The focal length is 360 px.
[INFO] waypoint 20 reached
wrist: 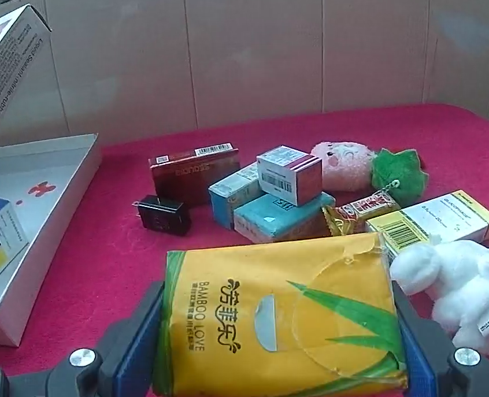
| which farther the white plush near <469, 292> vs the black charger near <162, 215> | The black charger |
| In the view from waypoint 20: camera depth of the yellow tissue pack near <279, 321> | 9cm |
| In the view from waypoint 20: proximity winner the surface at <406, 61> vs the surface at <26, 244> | The surface at <26, 244> |
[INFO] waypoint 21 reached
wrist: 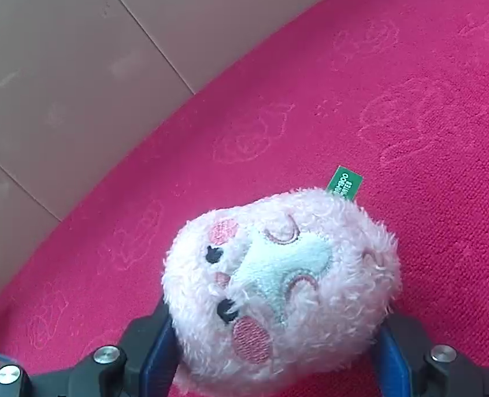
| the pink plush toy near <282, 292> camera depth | 9cm |
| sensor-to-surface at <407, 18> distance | 22cm |
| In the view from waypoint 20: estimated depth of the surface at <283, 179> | 29cm |
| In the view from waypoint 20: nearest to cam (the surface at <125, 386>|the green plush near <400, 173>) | The surface at <125, 386> |
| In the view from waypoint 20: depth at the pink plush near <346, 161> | 33cm |
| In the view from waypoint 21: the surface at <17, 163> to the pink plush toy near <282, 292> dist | 32cm |
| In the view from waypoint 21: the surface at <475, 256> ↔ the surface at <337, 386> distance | 7cm |
